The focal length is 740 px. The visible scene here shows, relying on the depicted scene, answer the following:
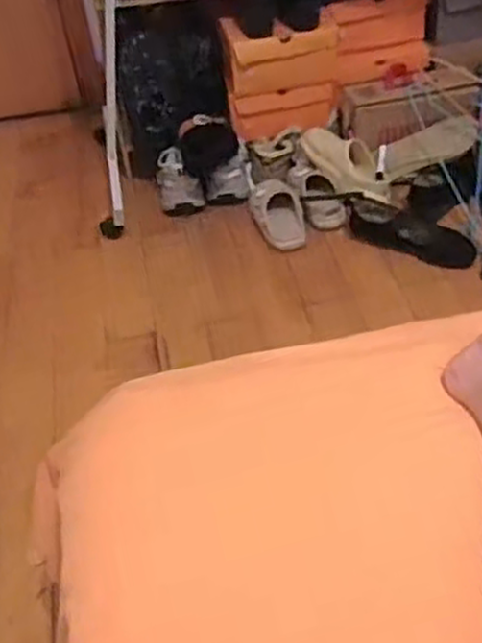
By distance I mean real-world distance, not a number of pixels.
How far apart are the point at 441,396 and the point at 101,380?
64.0cm

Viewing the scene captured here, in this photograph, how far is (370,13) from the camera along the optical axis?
1578 mm

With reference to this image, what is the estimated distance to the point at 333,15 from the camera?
5.005 ft

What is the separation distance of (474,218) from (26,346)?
868mm

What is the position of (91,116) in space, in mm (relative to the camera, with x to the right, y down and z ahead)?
(-381, -522, 1889)

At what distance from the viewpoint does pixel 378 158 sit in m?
1.50

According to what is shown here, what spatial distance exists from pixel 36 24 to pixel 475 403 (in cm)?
178.1

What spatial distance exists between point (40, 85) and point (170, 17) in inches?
27.78

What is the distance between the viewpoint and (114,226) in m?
1.47

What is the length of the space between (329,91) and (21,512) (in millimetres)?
1060

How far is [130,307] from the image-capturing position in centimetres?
136.2

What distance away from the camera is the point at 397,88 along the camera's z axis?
1.55 metres

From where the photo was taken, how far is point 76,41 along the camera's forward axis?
1801mm

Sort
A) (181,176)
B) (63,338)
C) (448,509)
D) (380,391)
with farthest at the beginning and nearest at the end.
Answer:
(181,176)
(63,338)
(380,391)
(448,509)

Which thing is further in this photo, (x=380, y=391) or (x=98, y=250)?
(x=98, y=250)

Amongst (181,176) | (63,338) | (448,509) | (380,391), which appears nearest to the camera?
(448,509)

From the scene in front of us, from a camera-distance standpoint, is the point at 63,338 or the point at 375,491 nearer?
the point at 375,491

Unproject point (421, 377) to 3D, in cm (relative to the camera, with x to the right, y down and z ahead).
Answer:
(19.7, 6.1, 80.3)

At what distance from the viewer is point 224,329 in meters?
1.29

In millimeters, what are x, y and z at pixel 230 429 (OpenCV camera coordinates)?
(-11, 116, 792)

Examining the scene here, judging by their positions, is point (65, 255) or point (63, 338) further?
point (65, 255)

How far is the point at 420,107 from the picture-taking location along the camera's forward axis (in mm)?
1528

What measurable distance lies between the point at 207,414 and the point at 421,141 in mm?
936
